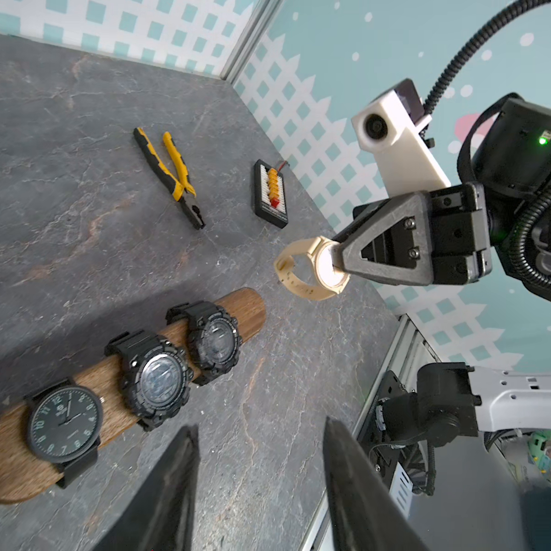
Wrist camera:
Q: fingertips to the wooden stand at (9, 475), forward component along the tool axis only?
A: Approx. 39 millimetres.
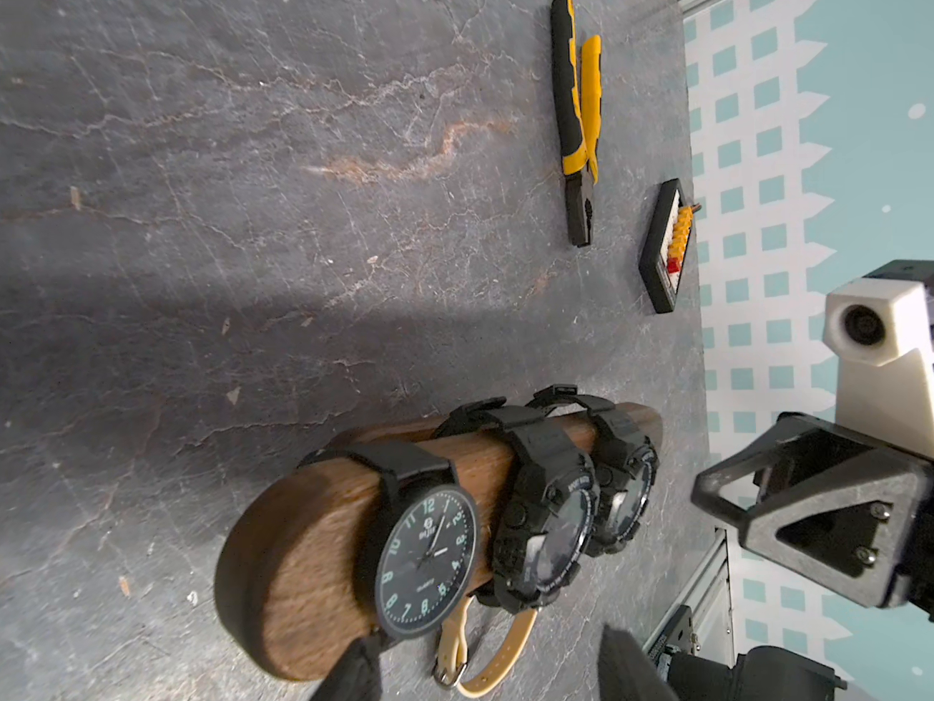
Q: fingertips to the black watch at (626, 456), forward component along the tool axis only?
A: Approx. 112 millimetres.
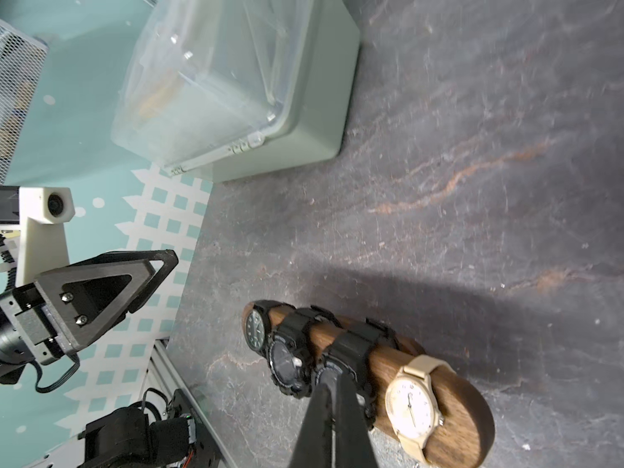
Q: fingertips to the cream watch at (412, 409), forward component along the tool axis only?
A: Approx. 47 millimetres.
